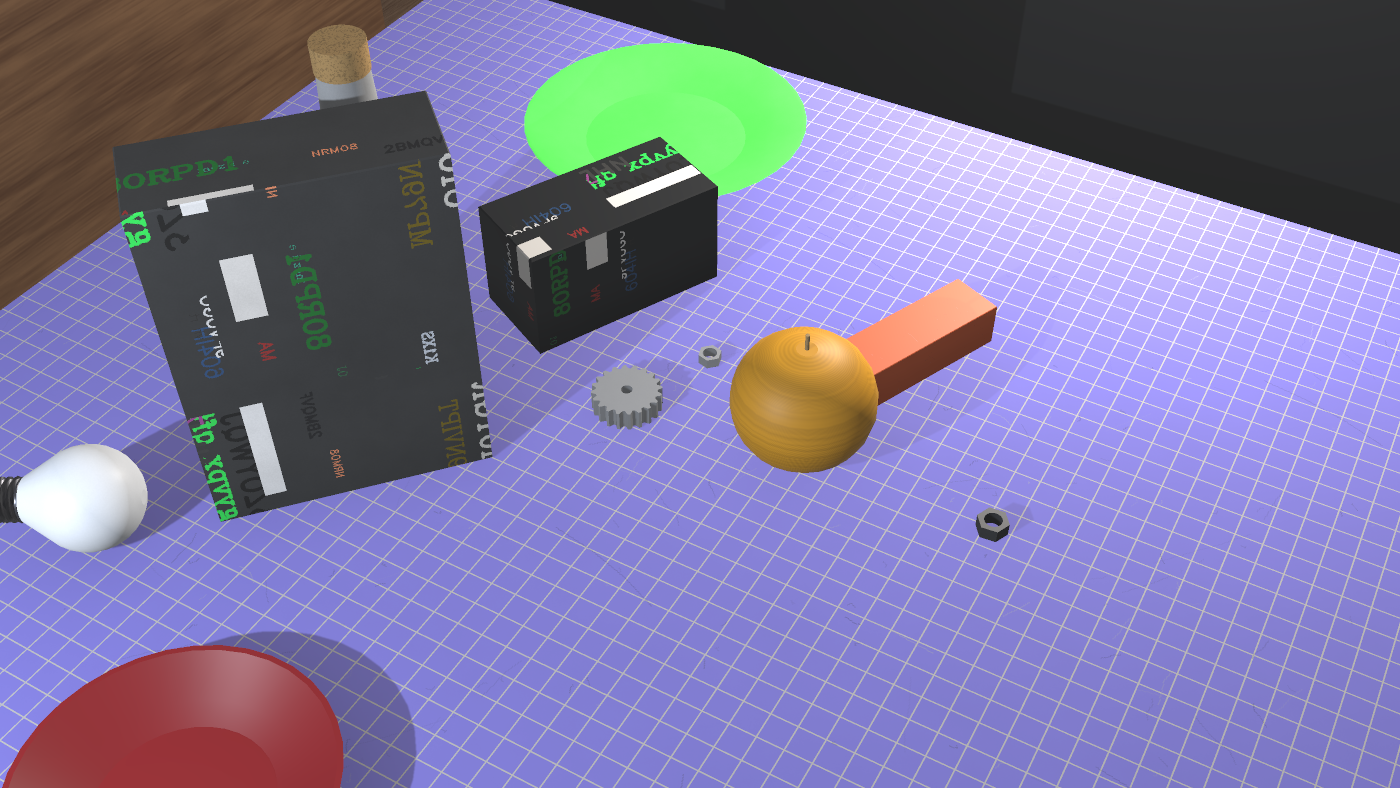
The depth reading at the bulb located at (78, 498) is 79.9 cm.
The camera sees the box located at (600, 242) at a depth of 92.6 cm.
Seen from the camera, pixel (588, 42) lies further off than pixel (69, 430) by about 31.2 cm.
